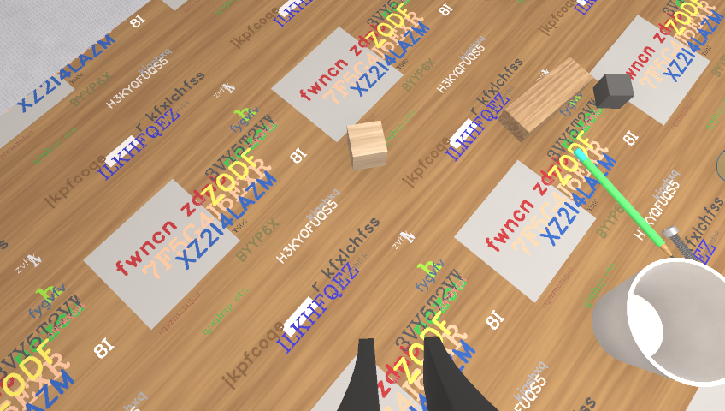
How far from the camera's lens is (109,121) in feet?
1.475

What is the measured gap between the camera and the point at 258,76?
470 millimetres

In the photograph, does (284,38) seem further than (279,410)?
Yes

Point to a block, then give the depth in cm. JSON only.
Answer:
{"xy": [545, 98], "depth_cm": 44.5}

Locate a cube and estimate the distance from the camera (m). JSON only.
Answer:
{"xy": [367, 145], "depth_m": 0.414}

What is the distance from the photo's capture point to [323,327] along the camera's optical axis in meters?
0.393

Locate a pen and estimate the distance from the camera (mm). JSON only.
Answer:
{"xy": [621, 201], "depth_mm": 431}

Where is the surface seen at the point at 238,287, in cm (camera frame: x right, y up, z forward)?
(-11.0, -7.3, 40.2)

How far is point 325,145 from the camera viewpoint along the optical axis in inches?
17.63

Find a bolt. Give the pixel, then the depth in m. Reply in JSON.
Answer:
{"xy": [679, 242], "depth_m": 0.417}

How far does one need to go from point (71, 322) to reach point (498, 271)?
37.9 centimetres

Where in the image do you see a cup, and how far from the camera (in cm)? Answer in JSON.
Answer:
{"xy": [667, 321], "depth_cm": 39.3}

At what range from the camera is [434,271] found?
41.1 cm

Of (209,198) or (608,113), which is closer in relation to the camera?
(209,198)

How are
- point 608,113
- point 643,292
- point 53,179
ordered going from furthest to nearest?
point 608,113 > point 53,179 > point 643,292

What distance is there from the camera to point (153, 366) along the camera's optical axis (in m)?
0.379

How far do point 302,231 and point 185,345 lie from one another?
13.9 cm

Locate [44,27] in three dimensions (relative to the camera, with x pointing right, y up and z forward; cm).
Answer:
(-91.4, 51.1, 129.7)

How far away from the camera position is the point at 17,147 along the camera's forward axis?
43.8 centimetres

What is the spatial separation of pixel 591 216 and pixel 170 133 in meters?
0.418

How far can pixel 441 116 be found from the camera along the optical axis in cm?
46.2

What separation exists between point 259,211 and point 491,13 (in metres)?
0.337
